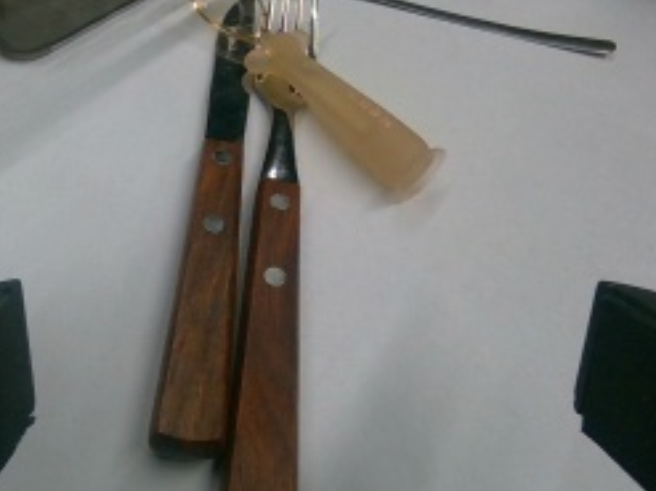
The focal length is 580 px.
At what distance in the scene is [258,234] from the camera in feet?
0.518

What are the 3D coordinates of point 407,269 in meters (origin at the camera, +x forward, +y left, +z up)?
(0.176, -0.023, -0.007)

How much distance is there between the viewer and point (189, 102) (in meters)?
0.201

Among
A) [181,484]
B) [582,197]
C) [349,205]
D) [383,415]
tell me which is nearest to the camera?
[181,484]

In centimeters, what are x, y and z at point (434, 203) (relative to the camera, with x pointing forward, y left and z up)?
(19.7, -3.4, 1.4)

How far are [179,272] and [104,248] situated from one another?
2.7 cm

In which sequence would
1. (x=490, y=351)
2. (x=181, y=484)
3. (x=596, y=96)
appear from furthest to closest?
(x=596, y=96)
(x=490, y=351)
(x=181, y=484)

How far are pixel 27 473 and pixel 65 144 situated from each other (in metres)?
0.103

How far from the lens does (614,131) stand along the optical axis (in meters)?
0.248

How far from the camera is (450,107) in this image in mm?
234

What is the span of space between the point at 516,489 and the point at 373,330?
51 mm

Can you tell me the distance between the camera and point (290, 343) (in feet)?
0.454

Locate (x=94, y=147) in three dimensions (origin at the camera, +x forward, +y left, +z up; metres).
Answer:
(0.177, 0.075, 0.032)

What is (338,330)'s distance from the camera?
6.16 inches

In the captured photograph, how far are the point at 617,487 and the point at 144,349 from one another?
4.74 inches

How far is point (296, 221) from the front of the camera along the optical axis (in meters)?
0.164

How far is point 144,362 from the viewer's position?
137 millimetres

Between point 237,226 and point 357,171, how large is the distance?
57 mm

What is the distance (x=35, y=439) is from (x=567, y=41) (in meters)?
0.278

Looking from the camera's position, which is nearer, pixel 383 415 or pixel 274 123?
pixel 383 415

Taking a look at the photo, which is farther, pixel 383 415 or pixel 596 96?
pixel 596 96

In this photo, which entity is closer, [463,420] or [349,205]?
[463,420]

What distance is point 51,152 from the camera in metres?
0.171
